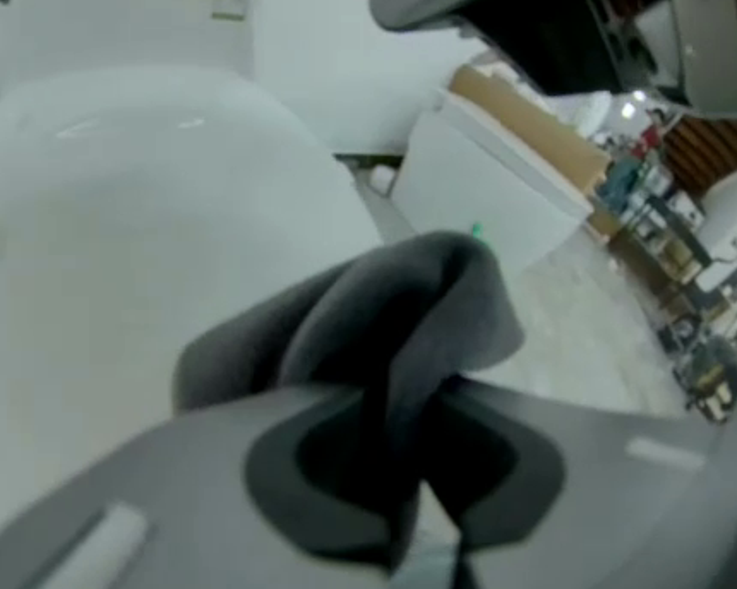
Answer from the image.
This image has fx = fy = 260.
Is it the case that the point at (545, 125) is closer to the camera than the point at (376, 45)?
nope
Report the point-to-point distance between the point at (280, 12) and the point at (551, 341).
146.0 centimeters
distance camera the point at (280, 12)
40.0 centimeters
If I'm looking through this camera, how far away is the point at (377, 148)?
106.5 centimeters
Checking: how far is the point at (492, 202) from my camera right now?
69.3 centimeters
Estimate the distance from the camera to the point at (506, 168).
60.8 centimeters
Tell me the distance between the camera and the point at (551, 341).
94.2 centimeters
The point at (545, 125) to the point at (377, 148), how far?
74.5 centimeters
